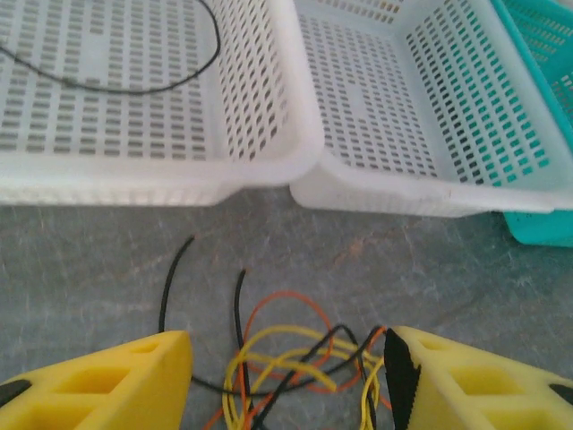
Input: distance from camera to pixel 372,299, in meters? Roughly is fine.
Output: ~0.29 meters
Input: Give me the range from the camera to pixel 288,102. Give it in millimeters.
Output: ~208 millimeters
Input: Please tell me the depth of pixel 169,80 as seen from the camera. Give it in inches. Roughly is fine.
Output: ~12 inches
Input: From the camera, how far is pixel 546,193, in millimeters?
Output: ~263 millimeters
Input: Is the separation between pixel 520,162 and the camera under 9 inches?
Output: no
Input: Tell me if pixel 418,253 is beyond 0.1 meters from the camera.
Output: yes
